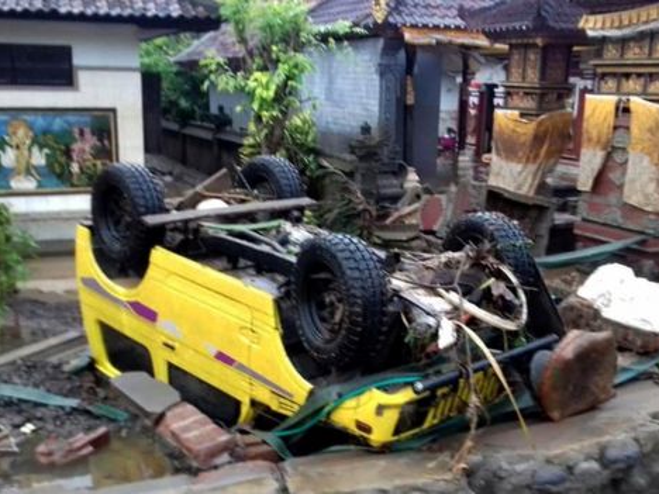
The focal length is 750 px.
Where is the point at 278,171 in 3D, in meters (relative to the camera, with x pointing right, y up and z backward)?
(-0.44, 0.66, -6.51)

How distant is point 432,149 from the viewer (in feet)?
51.5

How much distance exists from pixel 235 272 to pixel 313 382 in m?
1.27

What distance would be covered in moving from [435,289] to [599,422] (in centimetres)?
148

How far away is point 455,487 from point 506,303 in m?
1.24

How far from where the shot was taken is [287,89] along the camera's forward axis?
1286 cm

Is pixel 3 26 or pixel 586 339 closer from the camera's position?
pixel 586 339

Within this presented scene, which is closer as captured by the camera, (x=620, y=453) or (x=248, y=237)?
(x=620, y=453)

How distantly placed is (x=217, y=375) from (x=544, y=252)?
6.15 m

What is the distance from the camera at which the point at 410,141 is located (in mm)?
15196

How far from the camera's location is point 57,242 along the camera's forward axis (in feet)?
36.1

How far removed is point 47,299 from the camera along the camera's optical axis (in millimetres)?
8898

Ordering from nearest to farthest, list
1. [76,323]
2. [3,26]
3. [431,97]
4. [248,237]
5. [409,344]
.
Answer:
[409,344] < [248,237] < [76,323] < [3,26] < [431,97]

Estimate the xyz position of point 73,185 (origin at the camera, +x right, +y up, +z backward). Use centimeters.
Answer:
(-370, 90, -1099)

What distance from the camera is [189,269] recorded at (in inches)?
203

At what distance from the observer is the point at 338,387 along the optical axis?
4.20 m

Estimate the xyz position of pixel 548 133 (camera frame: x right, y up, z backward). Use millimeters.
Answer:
(3352, 1746, -11449)

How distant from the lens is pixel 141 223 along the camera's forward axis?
18.3 ft

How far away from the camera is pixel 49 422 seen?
5.88 meters

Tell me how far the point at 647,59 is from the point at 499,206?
260 centimetres

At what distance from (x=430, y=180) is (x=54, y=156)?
7.71 meters

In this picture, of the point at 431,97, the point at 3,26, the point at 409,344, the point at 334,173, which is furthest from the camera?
the point at 431,97

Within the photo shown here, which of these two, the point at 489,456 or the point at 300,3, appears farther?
the point at 300,3
